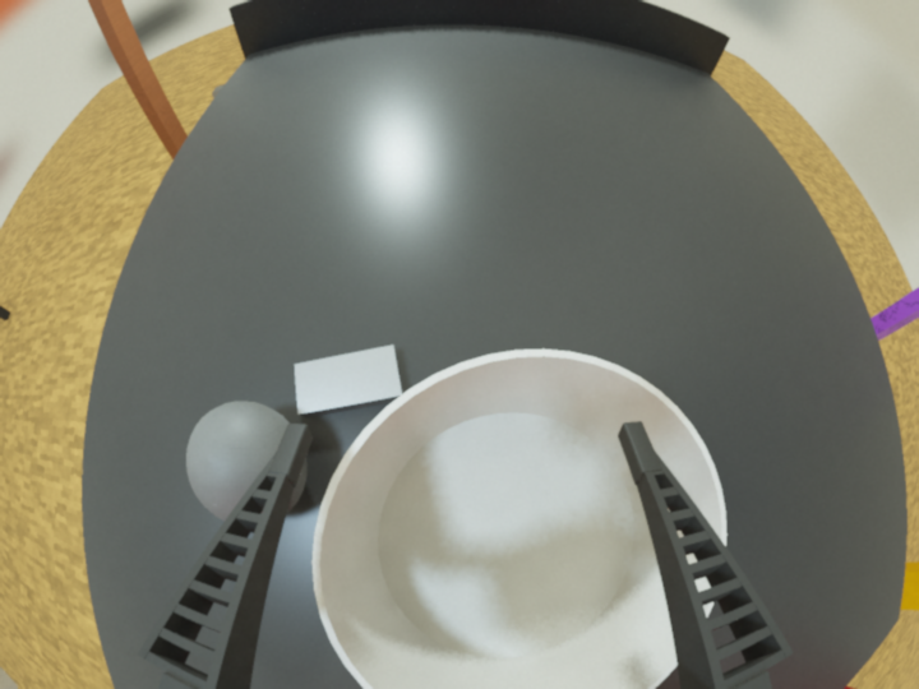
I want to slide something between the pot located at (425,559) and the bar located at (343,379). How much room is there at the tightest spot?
2.3 cm
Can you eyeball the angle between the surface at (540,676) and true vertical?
10°
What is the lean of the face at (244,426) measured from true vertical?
51°
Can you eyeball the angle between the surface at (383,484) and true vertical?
11°
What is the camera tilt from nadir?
22°
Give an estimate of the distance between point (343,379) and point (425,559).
11.2 cm
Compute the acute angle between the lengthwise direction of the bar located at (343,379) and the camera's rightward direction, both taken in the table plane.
13°
